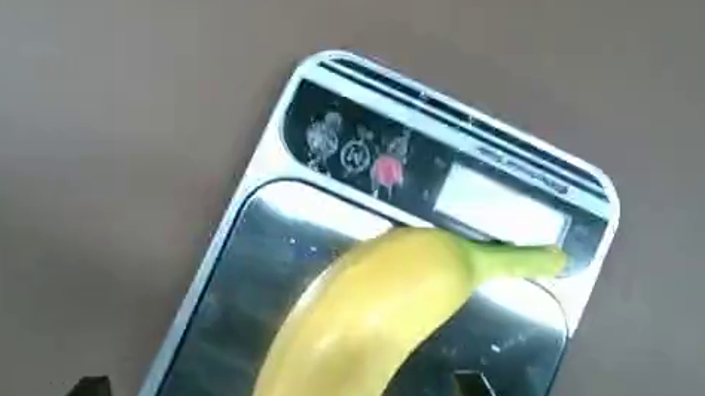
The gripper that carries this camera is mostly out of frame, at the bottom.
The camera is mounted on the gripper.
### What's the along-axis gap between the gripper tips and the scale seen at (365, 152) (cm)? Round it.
Measured along the approach axis, the fingertips are short of the scale seen at (365, 152) by 8 cm.

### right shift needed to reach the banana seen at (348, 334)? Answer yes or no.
Yes.

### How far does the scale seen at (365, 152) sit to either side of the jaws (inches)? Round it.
To be in line with the scale seen at (365, 152), the fingertips should slide 1 in to the right.

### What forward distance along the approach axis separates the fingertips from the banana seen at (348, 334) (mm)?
Along where the gripper points, the separation between its tips and the banana seen at (348, 334) is 30 mm.

